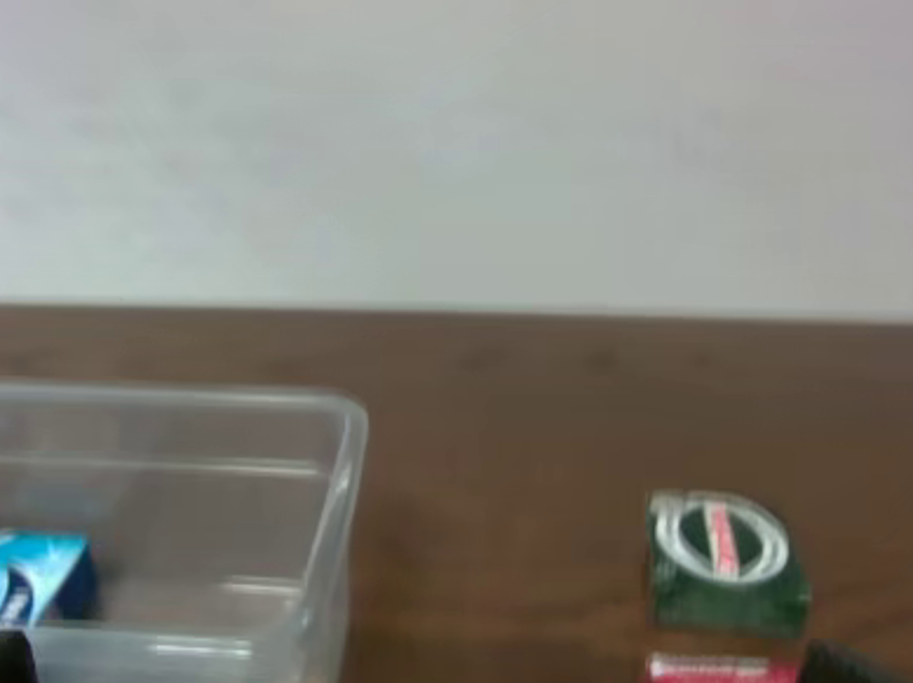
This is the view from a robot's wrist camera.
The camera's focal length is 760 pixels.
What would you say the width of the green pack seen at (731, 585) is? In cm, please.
approximately 6 centimeters
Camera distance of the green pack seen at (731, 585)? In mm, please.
approximately 311 millimeters
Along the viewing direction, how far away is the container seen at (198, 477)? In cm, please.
approximately 31 centimeters
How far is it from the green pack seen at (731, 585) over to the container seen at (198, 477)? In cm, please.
approximately 22 centimeters
